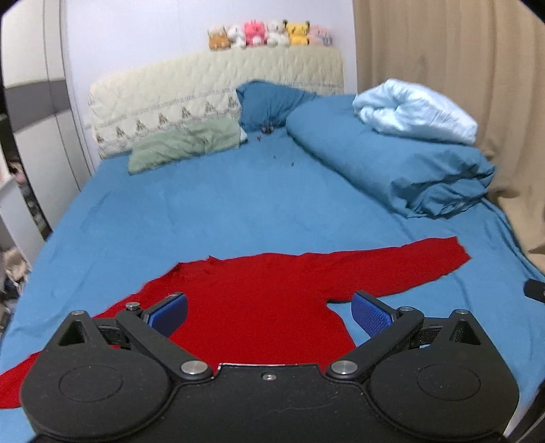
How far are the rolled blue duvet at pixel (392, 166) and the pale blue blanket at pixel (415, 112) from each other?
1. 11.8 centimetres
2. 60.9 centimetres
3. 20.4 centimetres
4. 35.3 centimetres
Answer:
3
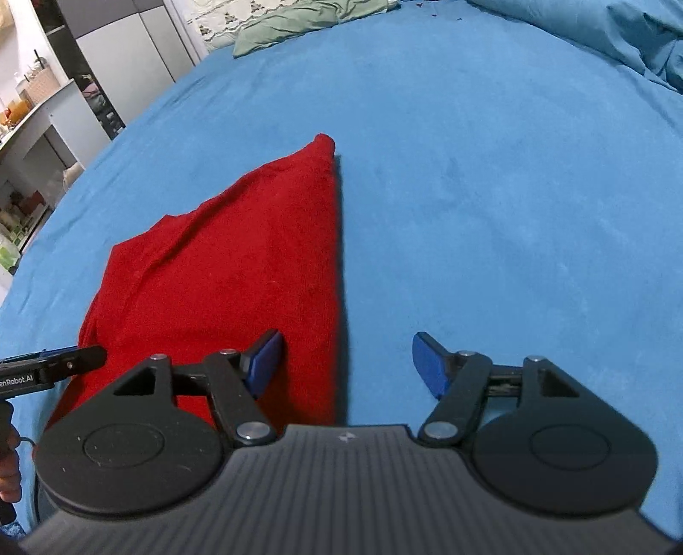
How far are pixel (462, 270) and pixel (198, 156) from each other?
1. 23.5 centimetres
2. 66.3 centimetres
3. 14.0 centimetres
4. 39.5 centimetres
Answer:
4
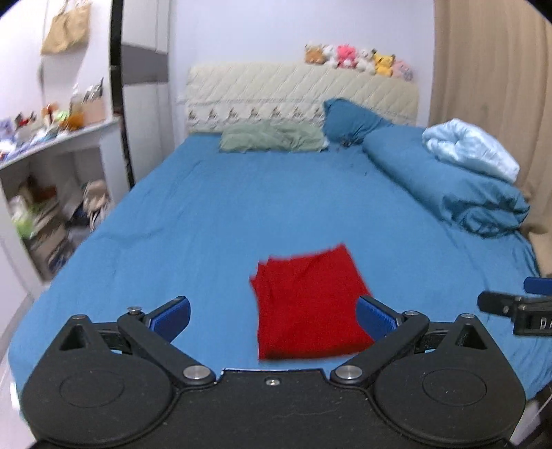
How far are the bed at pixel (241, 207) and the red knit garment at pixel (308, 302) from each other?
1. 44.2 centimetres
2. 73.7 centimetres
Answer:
1
